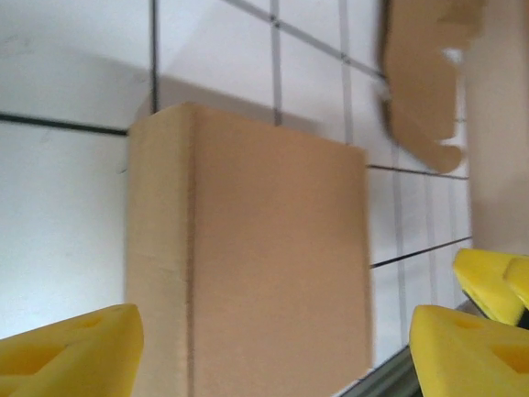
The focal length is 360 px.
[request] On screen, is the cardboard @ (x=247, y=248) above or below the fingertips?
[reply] Above.
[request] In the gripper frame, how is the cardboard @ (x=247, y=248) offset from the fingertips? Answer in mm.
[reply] 12 to the left / 26 down / 70 forward
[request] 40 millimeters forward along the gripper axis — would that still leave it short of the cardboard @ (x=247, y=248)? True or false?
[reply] True.
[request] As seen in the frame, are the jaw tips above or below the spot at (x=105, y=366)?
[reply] Above.
